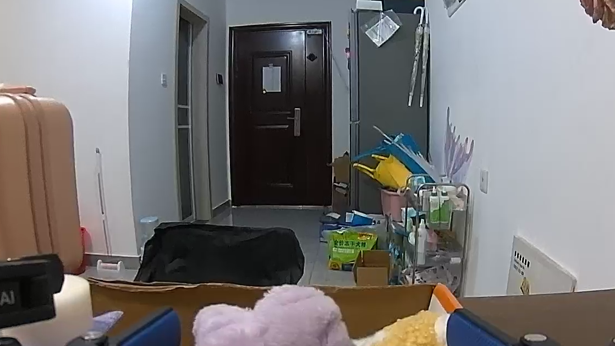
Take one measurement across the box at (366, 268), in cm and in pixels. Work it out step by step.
Real span ~ 18.0 cm
Edge pixels: (353, 268), (390, 268)
Span in the image = 390 - 353 = 37 px
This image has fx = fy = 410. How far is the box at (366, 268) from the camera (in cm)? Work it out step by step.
Depth = focal length * real span / span in the image = 410 * 18.0 / 37 = 199.5 cm
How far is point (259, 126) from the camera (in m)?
4.60
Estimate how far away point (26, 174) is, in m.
0.34
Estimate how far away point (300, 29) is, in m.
4.32
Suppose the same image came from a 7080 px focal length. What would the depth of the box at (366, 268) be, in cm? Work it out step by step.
Depth = focal length * real span / span in the image = 7080 * 18.0 / 37 = 3444.3 cm
